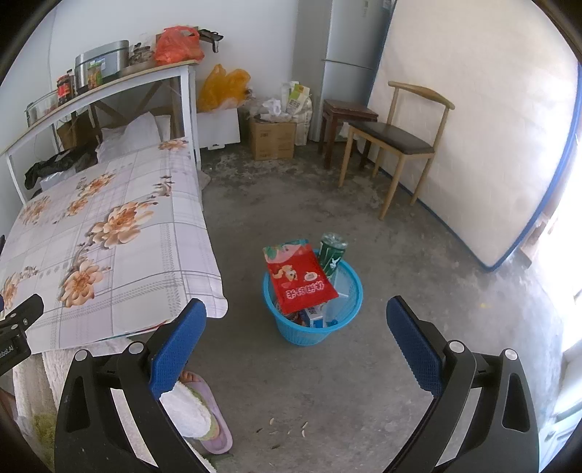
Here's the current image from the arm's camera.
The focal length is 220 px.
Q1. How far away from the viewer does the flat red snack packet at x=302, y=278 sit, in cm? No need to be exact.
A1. About 55 centimeters.

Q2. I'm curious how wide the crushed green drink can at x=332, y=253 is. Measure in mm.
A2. 62 millimeters wide.

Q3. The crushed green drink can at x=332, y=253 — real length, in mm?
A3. I'd put the crushed green drink can at x=332, y=253 at 97 millimeters.

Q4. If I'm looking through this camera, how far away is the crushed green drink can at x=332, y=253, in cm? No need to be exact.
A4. Around 57 centimeters.

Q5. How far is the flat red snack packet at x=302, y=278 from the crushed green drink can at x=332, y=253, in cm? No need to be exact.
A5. Approximately 10 centimeters.

